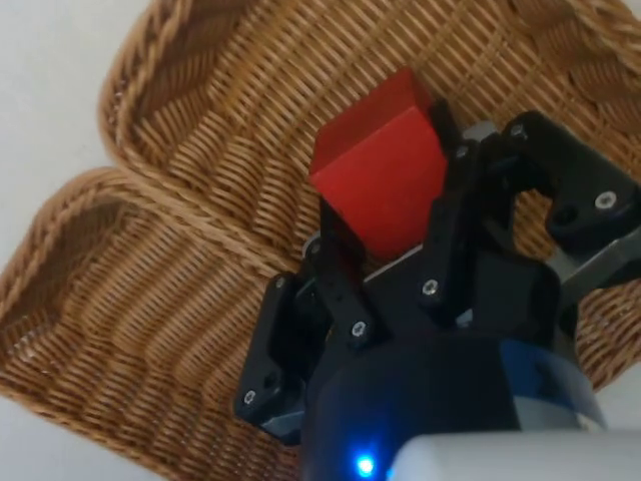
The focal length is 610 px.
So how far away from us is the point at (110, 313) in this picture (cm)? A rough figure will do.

41

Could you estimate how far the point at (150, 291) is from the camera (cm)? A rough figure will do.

40

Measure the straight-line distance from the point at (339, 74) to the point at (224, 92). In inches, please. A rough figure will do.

2

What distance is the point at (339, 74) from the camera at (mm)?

301

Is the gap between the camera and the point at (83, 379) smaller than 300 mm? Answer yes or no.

no

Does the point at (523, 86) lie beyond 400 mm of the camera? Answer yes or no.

no

